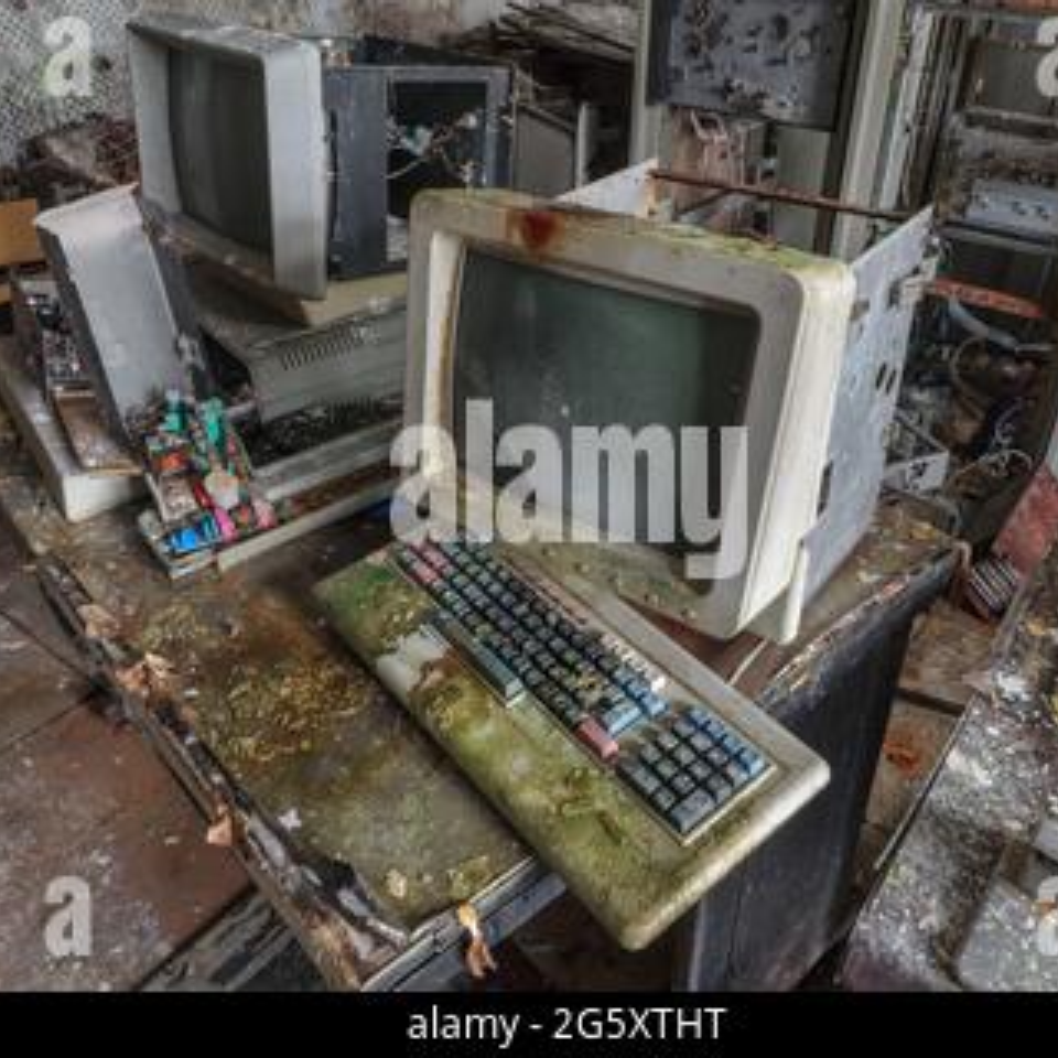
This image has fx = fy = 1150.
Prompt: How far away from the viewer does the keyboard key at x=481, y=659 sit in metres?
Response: 0.999 m.

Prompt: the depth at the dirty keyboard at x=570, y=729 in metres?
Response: 0.949 m.

